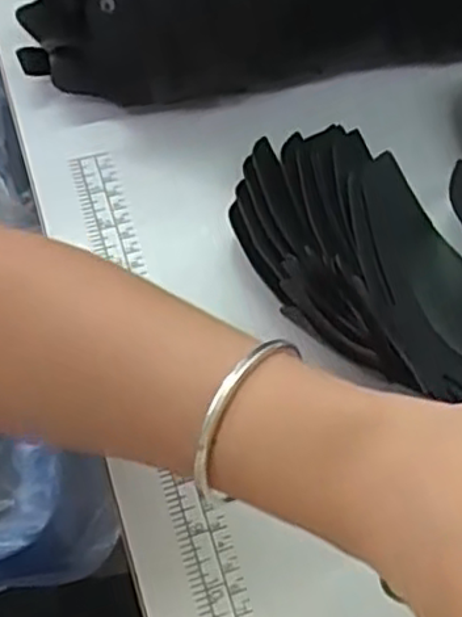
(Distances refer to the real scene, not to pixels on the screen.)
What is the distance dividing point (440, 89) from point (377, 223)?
0.468 feet

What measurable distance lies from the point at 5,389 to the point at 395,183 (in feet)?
0.71

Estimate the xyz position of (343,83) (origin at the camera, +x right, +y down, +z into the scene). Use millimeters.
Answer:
(71, -139, 488)

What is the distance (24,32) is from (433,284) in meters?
0.28

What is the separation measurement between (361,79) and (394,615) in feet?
1.03

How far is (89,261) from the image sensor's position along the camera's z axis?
0.33m

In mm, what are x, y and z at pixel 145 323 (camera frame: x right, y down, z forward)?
(-31, 6, 311)

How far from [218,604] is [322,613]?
0.05m

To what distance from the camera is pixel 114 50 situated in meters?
0.47

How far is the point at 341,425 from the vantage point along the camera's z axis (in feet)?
0.78

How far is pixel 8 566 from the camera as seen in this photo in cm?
55.4

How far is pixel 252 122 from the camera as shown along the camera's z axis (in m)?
0.49

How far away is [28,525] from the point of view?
56.0cm

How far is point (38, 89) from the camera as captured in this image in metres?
0.48

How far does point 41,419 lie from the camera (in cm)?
31.4

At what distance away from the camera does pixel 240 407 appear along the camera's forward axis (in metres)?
0.26

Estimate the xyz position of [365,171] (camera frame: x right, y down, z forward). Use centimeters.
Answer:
(7.1, -7.2, 40.9)
